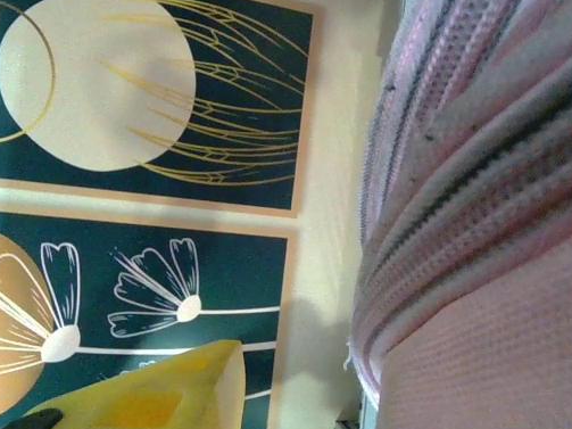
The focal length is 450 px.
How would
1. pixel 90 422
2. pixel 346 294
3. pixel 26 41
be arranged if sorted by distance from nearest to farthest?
pixel 90 422, pixel 26 41, pixel 346 294

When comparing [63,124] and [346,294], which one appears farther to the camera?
[346,294]

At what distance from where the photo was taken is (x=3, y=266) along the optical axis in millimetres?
598

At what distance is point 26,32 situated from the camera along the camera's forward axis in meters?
0.591

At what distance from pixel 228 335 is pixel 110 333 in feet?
0.526

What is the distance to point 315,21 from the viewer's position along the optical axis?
2.246ft

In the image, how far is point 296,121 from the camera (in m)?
0.684

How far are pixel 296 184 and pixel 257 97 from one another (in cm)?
14.4

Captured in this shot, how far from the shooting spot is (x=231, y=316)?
26.47 inches

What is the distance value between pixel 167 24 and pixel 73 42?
0.417 ft

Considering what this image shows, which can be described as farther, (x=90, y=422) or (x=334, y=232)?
(x=334, y=232)

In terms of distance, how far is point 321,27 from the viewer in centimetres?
68.6

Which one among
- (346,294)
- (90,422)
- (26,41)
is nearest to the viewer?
(90,422)

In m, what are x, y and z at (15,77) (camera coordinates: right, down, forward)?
(-0.352, -0.178, 0.591)

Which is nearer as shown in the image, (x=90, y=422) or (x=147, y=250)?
(x=90, y=422)

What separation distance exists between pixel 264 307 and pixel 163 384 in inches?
24.37

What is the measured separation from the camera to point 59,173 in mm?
609

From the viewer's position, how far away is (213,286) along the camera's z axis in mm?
665

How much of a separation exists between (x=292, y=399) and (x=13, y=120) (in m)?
0.557

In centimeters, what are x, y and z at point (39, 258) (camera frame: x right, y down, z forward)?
(-32.4, 5.8, 60.7)

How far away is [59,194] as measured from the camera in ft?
2.002

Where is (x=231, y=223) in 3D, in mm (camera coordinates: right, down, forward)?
(-79, 13, 668)

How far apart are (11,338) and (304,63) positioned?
555mm
